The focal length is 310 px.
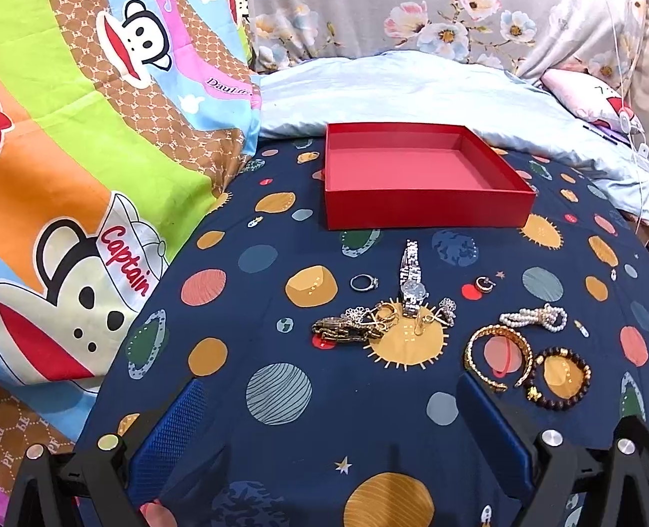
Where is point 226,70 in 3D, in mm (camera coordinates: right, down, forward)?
(-240, -478, 622)

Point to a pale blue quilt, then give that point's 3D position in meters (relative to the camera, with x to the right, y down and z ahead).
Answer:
(403, 91), at (0.204, -0.457, 0.701)

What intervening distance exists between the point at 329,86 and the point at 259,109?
27.1 cm

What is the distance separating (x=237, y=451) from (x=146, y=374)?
10.7 cm

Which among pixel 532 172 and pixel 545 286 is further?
pixel 532 172

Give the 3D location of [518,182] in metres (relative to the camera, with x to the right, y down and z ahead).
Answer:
(0.236, -0.104, 0.316)

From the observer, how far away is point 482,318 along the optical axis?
23.4 centimetres

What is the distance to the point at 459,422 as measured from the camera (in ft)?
0.566

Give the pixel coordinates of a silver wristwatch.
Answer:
[412, 281]

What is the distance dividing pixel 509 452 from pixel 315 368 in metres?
0.165

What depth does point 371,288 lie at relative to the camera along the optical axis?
0.874ft

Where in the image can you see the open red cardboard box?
(421, 181)

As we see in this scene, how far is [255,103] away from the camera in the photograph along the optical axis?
1.927 feet

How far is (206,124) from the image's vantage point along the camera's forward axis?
48.1 centimetres

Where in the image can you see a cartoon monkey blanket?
(53,161)

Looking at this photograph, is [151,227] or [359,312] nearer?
[359,312]

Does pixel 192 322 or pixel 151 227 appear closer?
pixel 192 322

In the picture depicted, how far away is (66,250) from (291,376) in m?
0.241

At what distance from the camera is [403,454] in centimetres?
16.2

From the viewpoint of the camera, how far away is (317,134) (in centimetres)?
54.0

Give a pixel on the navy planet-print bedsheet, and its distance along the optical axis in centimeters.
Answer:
(278, 461), 16.5 centimeters

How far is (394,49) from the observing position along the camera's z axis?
1.038m
